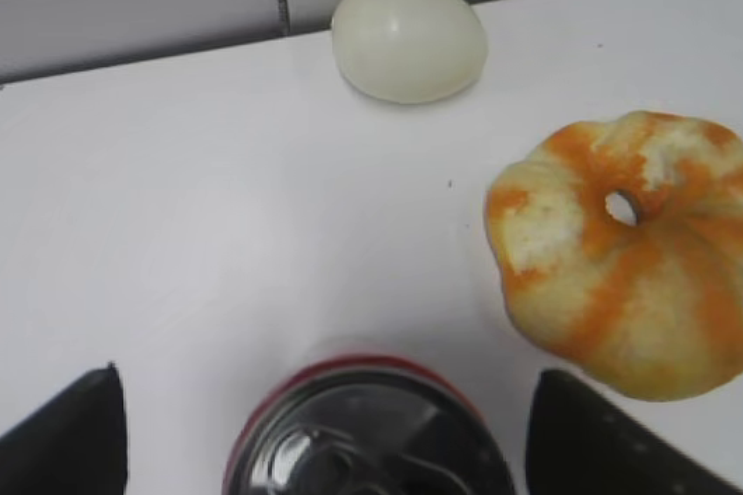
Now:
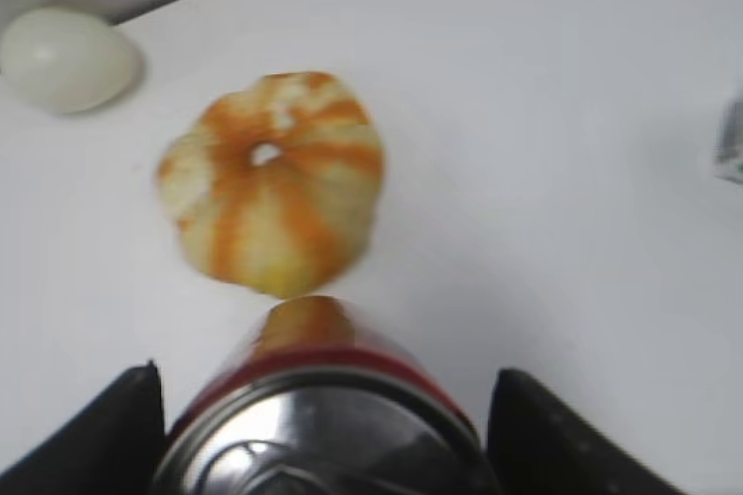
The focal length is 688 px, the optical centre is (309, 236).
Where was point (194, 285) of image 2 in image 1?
[495, 346]
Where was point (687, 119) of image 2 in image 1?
out of view
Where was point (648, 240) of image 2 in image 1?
out of view
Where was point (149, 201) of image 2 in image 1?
[457, 229]
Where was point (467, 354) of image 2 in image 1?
out of view
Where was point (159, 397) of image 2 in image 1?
on the gripper
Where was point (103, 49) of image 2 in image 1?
[470, 36]
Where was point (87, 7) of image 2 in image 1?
out of view
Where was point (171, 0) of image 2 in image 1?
out of view
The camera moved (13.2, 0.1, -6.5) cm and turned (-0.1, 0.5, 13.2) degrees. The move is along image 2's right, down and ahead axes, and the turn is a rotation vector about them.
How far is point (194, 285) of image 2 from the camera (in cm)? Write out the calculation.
Match in image 1: (495, 346)
Lens distortion: small
With the camera's turn undone = (495, 346) rotated by (0.1, -0.5, -13.2) degrees = (509, 300)
Parallax in x = 509 - 194 = 315 px
Pixels from centre = 509 - 309 = 200 px
Depth = (focal length * move right - pixels from centre * move ahead) / parallax = (688 * 13.2 - 200 * (-6.5)) / 315 = (9081.6 - (-1300)) / 315 = 10381.6 / 315 = 33.0 cm
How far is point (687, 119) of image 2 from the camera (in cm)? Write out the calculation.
Match in image 1: out of view, so can't triangulate
Depth: about 33.6 cm
